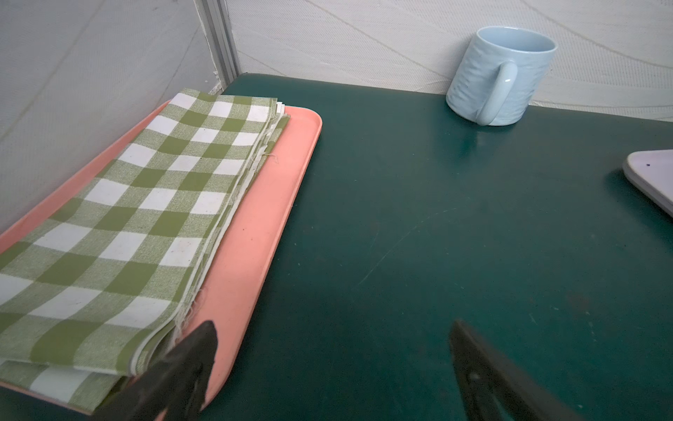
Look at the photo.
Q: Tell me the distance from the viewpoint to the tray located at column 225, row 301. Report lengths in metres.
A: 0.170
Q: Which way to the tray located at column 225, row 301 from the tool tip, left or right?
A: left
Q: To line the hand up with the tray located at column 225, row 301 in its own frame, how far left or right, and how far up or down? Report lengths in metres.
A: 0.077 left / 0.048 down
